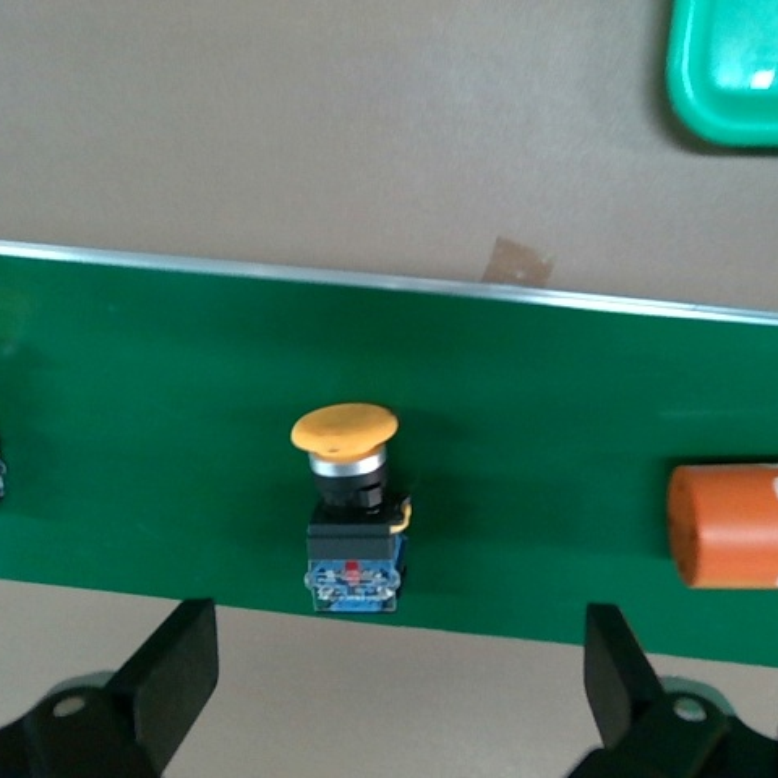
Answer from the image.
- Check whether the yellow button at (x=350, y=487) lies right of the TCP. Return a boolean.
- False
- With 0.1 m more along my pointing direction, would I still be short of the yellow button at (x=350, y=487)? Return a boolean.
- False
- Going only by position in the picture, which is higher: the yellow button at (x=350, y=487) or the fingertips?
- The yellow button at (x=350, y=487)
